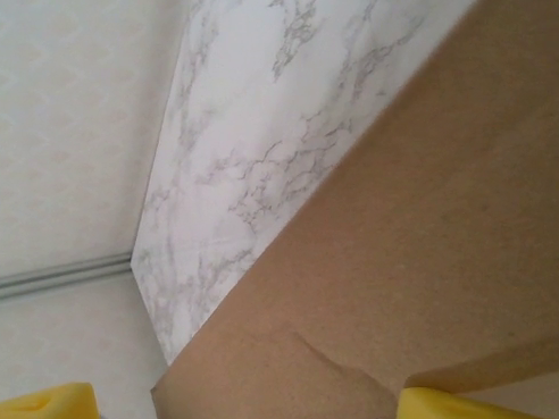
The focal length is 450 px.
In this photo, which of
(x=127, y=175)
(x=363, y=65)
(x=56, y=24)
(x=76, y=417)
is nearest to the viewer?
(x=76, y=417)

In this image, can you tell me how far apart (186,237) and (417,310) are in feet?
1.675

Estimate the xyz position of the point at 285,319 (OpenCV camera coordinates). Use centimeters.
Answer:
(0.2, 3.1, 12.4)

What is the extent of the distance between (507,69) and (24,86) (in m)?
0.529

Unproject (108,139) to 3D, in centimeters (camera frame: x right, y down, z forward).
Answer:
(-23.6, -9.7, 60.6)

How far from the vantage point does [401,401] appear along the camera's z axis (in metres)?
0.091

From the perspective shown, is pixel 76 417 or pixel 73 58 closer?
pixel 76 417

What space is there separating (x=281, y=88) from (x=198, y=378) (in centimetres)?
25.5

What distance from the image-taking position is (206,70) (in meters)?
0.465

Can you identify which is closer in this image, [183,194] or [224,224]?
[224,224]

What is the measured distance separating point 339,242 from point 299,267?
17mm

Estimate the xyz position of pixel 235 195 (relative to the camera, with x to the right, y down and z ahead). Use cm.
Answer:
(-4.5, -1.3, 45.5)

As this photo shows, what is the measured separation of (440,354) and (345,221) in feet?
0.110

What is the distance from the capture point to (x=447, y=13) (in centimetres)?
24.3

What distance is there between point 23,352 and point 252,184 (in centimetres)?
55.6

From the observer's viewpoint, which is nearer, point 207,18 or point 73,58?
point 207,18

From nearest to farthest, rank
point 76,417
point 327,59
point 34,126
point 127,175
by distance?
point 76,417, point 327,59, point 34,126, point 127,175

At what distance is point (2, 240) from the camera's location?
2.171ft

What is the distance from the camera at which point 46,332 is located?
2.422 feet

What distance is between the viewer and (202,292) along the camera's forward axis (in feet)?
1.846

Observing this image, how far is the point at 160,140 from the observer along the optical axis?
601 mm

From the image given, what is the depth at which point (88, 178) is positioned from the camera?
25.45 inches

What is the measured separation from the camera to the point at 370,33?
0.936 feet
